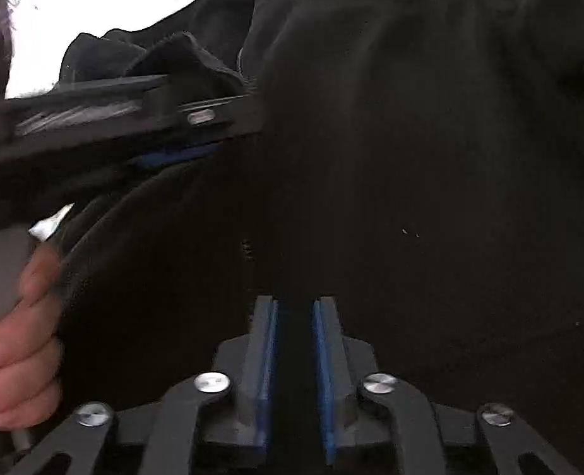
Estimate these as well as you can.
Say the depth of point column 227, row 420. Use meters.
0.078

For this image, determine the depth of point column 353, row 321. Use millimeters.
128

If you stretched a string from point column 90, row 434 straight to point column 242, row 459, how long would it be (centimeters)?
3.3

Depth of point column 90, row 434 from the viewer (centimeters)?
6.4

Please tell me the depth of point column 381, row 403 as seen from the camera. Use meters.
0.076

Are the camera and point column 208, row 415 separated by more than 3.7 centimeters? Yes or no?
Yes

